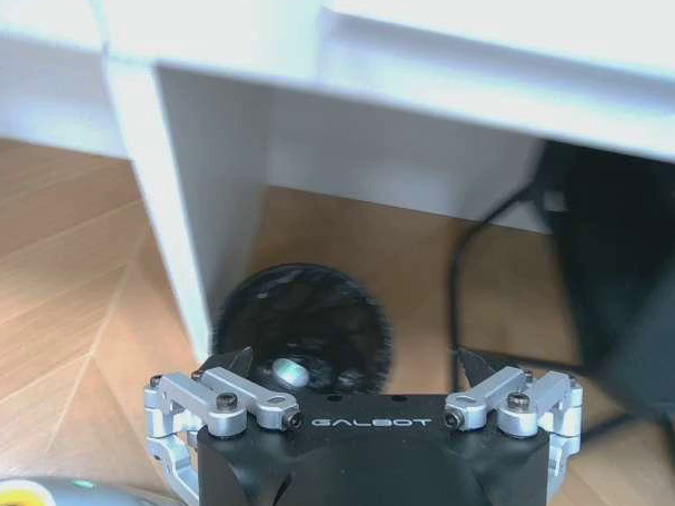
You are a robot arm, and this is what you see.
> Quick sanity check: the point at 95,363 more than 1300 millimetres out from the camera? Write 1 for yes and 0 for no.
0
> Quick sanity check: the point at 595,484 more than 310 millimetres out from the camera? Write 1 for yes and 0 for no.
1
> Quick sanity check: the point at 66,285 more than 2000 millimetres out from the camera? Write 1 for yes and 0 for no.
0
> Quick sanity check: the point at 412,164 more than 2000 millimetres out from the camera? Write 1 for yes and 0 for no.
0
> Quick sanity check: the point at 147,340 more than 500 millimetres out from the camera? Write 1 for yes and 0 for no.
1
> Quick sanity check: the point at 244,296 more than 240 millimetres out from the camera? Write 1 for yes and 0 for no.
1
